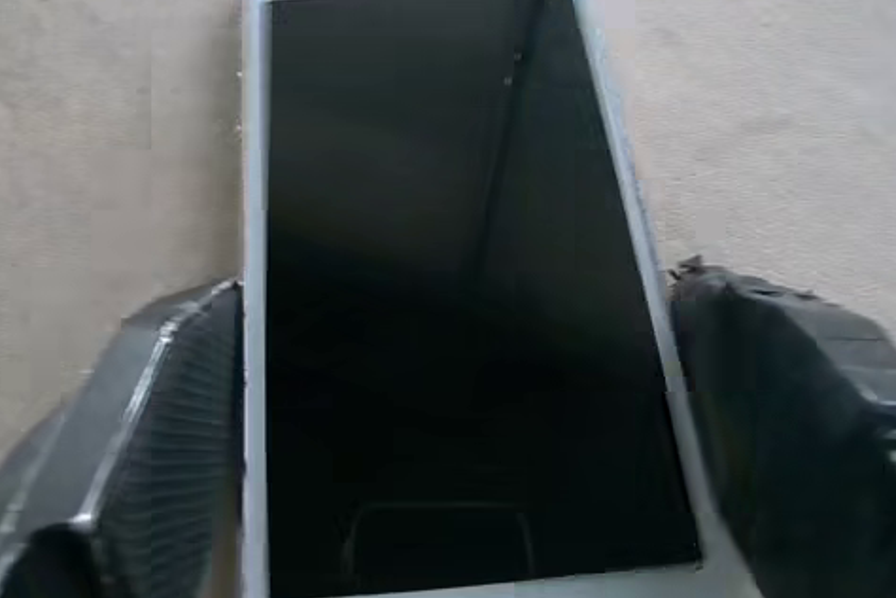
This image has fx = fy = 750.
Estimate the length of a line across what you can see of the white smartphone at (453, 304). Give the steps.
Actual size: about 5.4 cm
Edges: (246, 304), (664, 304)
Size in pixels = 664 - 246 = 418 px
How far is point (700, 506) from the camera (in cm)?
8.5
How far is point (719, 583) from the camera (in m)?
0.08
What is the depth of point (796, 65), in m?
0.13
